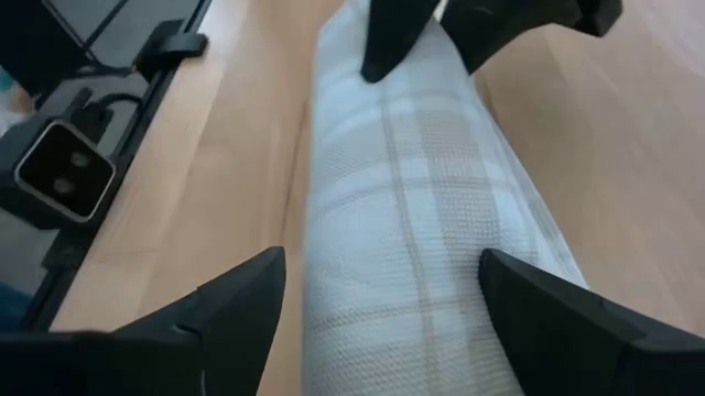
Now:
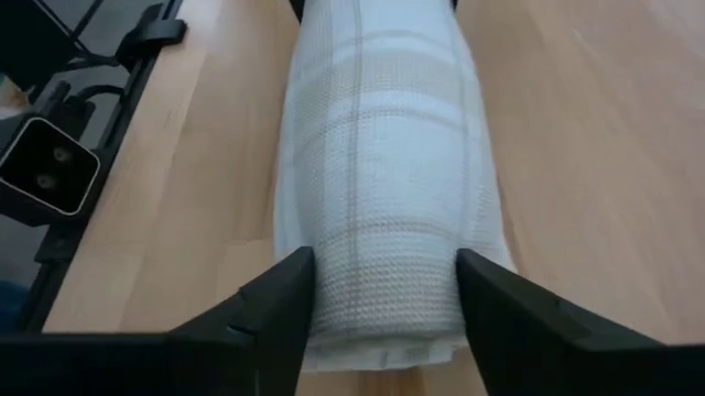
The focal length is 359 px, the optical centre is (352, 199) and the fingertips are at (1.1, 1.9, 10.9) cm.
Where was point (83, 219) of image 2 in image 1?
[93, 226]
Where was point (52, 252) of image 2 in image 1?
[60, 257]
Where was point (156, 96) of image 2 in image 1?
[174, 107]
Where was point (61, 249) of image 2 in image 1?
[69, 255]
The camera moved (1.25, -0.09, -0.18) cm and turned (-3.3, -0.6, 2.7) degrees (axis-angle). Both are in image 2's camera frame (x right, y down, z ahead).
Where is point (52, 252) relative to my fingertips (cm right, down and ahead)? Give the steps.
Same point in image 1: (60, 257)
Lens distortion: small
With the camera's turn undone = (60, 257) rotated by (3.3, 0.6, -2.7) degrees = (71, 249)
Disparity in x = 71 - 52 = 19 px
Pixels from centre = 71 - 352 = -281 px
Depth = (focal length · move right - pixels from centre · move ahead) / disparity = (359 · 1.25 - (-281) · (-0.18)) / 19 = (448.75 - 50.58) / 19 = 398.17 / 19 = 21.0 cm
Right of the camera ≈ -17.8 cm
Down from the camera ≈ 3.1 cm
From the fingertips = (right, down, depth) - fingertips = (-17.8, 3.1, 21.0) - (1.1, 1.9, 10.9) = (-18.9, 1.2, 10.1) cm
Between the fingers? no
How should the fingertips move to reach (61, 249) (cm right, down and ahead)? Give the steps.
Same point in image 1: (69, 255)
Lens distortion: small
With the camera's turn undone = (69, 255) rotated by (3.3, 0.6, -2.7) degrees = (80, 247)
Disparity in x = 80 - 61 = 19 px
Pixels from centre = 80 - 352 = -272 px
Depth = (focal length · move right - pixels from centre · move ahead) / disparity = (359 · 1.25 - (-272) · (-0.18)) / 19 = (448.75 - 48.96) / 19 = 399.79 / 19 = 21.0 cm
Right of the camera ≈ -17.3 cm
Down from the camera ≈ 3.0 cm
From the fingertips = (right, down, depth) - fingertips = (-17.3, 3.0, 21.0) - (1.1, 1.9, 10.9) = (-18.4, 1.1, 10.1) cm
Between the fingers? no
